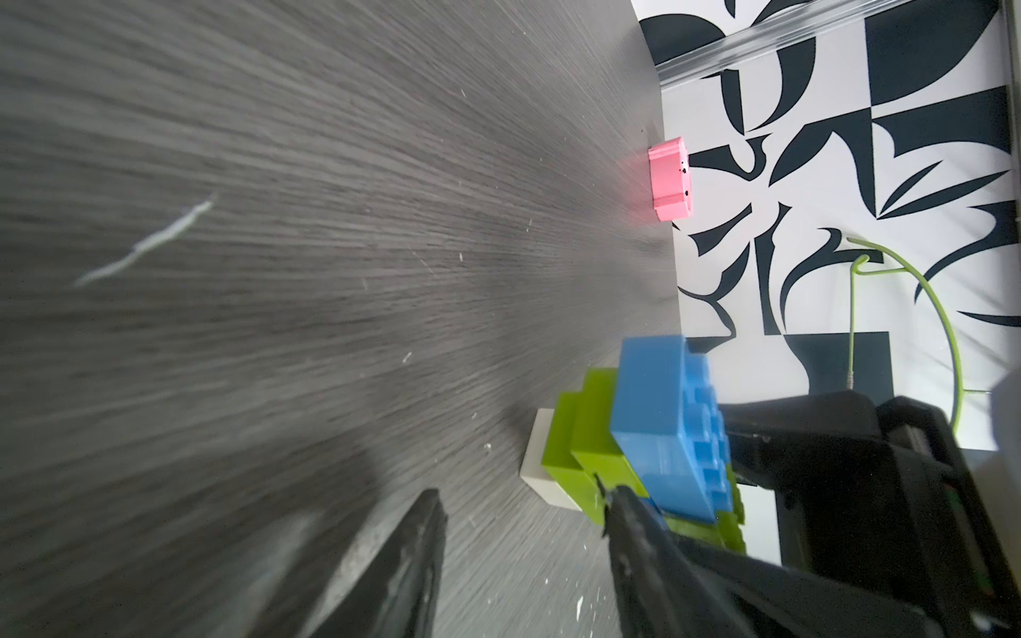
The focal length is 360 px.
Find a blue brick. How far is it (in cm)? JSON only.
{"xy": [668, 419], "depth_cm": 9.3}
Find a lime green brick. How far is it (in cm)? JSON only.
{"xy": [597, 453], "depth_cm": 11.2}
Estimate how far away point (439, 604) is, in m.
0.113
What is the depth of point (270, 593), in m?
0.074
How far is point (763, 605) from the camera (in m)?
0.106
